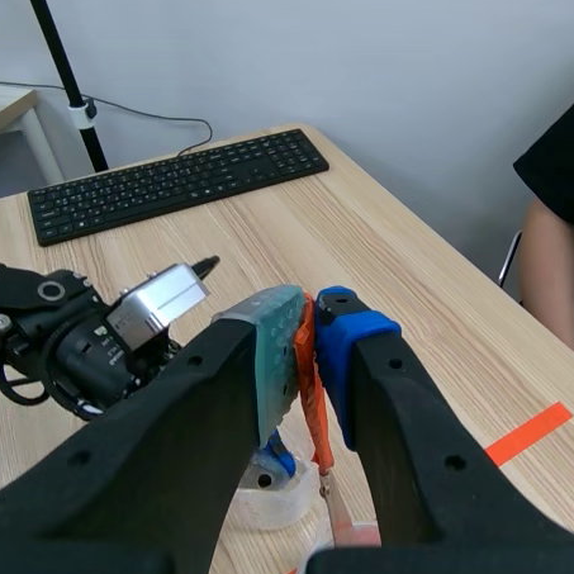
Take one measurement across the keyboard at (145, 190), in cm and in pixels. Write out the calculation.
Actual size ≈ 42.1 cm
Edge pixels: (33, 220), (316, 147)
Apparent size = √((316 − 33)² + (220 − 147)²) = 292 px
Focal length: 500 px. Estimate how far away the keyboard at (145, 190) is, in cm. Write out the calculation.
Depth = focal length × actual size ÷ apparent size = 500 × 42.1 ÷ 292 = 72.1 cm
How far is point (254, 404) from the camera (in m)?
0.10
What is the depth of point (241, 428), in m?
0.10
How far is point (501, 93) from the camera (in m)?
0.81
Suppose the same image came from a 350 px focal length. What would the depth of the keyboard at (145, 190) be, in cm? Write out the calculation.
Depth = focal length × actual size ÷ apparent size = 350 × 42.1 ÷ 292 = 50.5 cm
